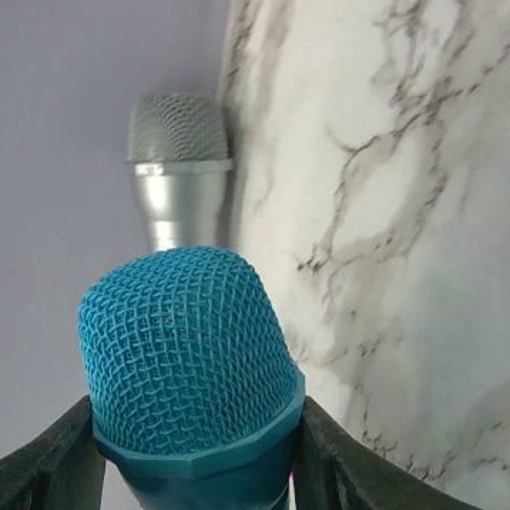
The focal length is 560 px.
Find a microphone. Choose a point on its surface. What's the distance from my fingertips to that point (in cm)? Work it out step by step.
Where the fingertips would meet: at (201, 411), depth: about 14.9 cm
Microphone: at (181, 163), depth: about 24.1 cm
Ahead = object depth - fingertip depth = 24.1 - 14.9 = 9.2 cm
Right of the fingertips: about -1.3 cm
Down from the fingertips: about -9.5 cm
Distance = sqrt(ahead^2 + right^2 + down^2) = sqrt(9.2^2 + (-1.3)^2 + (-9.5)^2) = 13.3 cm
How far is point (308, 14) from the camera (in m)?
0.21
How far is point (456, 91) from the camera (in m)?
0.17
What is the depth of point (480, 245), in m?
0.17
